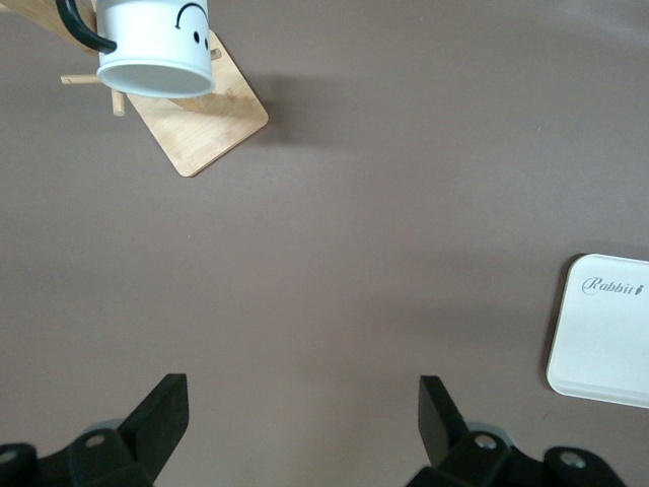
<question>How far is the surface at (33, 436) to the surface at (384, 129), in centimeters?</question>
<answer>about 77.3cm</answer>
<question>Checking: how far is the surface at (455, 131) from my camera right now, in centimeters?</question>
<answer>about 57.5cm</answer>
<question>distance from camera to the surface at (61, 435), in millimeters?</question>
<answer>about 663mm</answer>
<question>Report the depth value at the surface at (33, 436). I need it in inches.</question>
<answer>about 26.2in</answer>
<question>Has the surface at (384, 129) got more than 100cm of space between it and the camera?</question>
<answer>no</answer>
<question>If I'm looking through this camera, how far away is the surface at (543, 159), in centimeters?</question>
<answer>about 57.2cm</answer>
